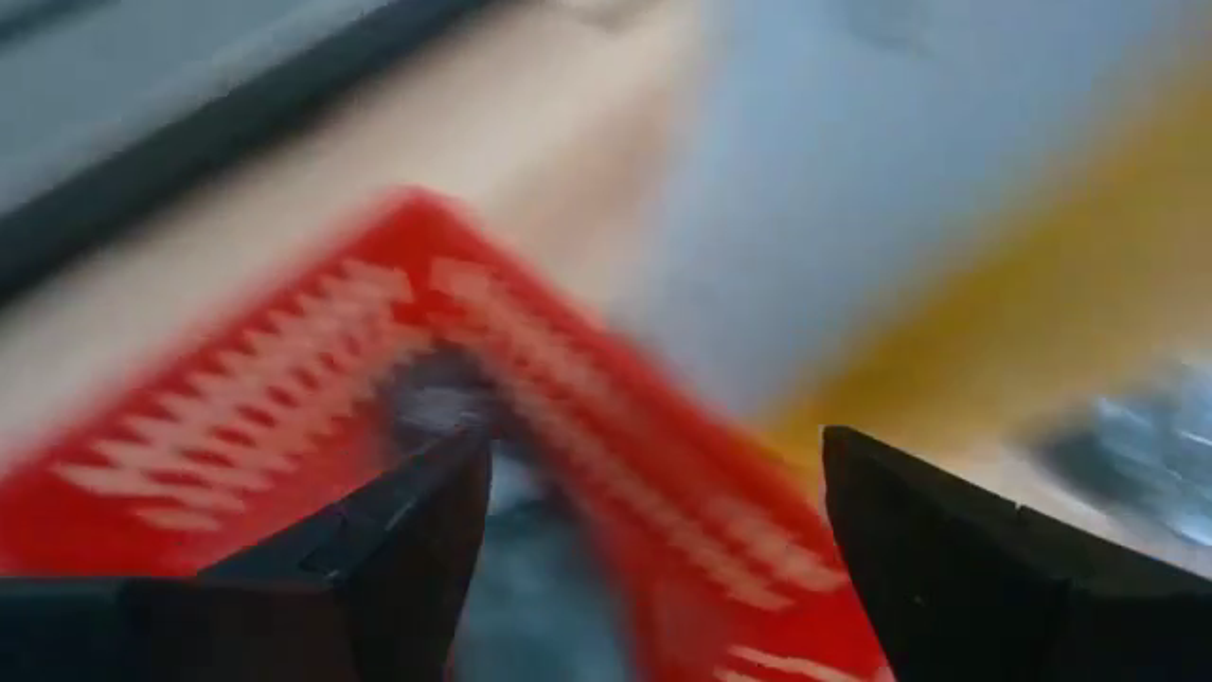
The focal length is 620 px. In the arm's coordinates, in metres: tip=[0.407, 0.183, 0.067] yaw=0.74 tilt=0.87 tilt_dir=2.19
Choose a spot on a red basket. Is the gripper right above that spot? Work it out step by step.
Red basket: at (209, 457)
Spot straight below the gripper: (621, 524)
Offset right in the picture ≈ -0.098 m
Offset up in the picture ≈ 0.011 m
Picture right, in the arm's axes = (cos(yaw), sin(yaw)) = (cos(0.74), sin(0.74)) = (0.738, 0.674)
Picture up, in the arm's axes = (-sin(yaw), cos(yaw)) = (-0.674, 0.738)
Move = offset right × picture right + offset up × picture up = -0.098 × (0.738, 0.674) + 0.011 × (-0.674, 0.738) = (-0.080, -0.058) m
New position = tip + move = (0.407, 0.183) + (-0.080, -0.058) = (0.327, 0.125) m
Distance to move = √((-0.080)² + (-0.058)²) = 0.099 m
Lined up (within 0.02 m)? 0.099 ≥ 0.02, so no
